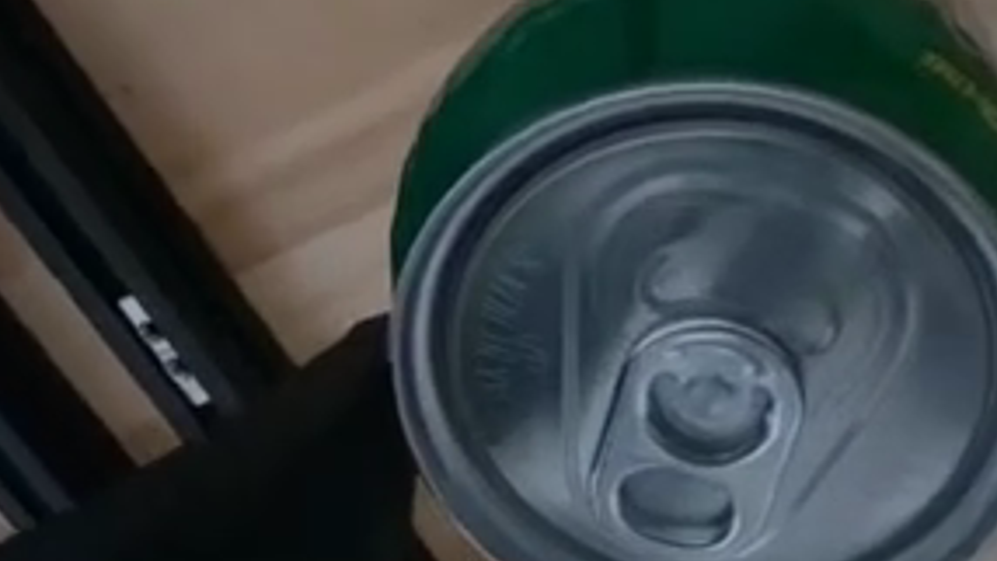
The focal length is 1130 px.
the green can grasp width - 6.0 cm
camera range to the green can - 9.1 cm
